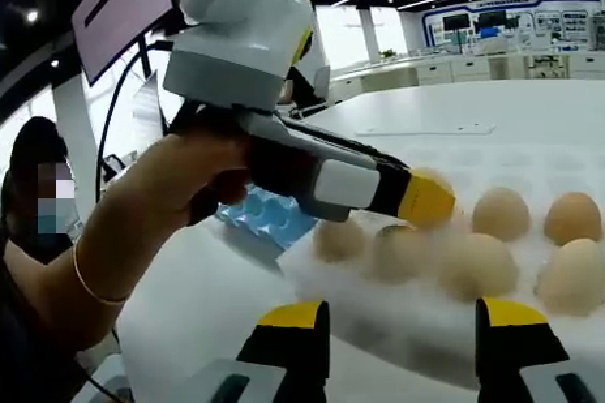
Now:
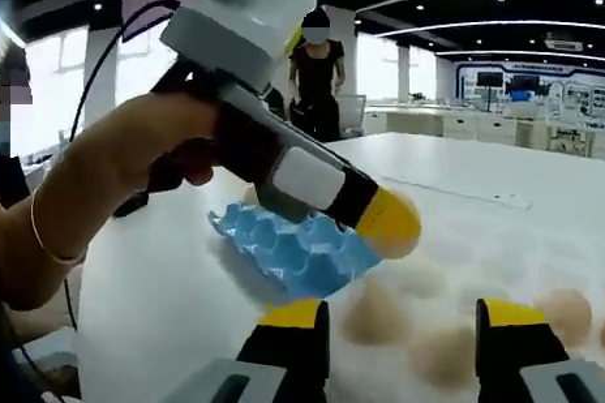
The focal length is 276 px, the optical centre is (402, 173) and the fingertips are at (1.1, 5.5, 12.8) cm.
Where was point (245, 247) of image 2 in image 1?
[260, 229]
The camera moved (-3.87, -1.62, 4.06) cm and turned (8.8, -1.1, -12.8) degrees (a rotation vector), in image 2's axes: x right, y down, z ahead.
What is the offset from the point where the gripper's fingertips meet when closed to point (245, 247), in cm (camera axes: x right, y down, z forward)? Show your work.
Match in image 1: (260, 229)
Lens distortion: too large to triangulate
Depth ≈ 22.1 cm
Right of the camera ≈ -14.6 cm
Down from the camera ≈ 6.9 cm
From the fingertips = (right, down, depth) − fingertips = (-14.6, 6.9, 22.1) − (1.1, 5.5, 12.8) = (-15.7, 1.4, 9.3) cm
Is that point where the fingertips would close? no
